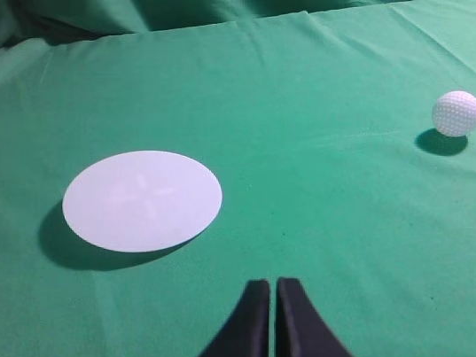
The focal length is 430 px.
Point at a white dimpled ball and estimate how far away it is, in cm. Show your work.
Location: (456, 112)
Endpoints: (457, 91), (457, 136)
Size in pixels = 136 - 91 = 45 px
True size: about 3.9 cm
Depth = focal length * true size / size in pixels = 430 * 3.9 / 45 = 37.3 cm
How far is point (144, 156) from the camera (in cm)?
38.3
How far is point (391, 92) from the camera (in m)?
0.47
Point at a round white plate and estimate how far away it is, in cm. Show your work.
Location: (141, 201)
Endpoints: (63, 210), (221, 192)
Size in pixels = sqrt((221 - 63)^2 + (210 - 192)^2) = 159 px
True size: about 11.7 cm
Depth = focal length * true size / size in pixels = 430 * 11.7 / 159 = 31.6 cm
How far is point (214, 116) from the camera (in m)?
0.45
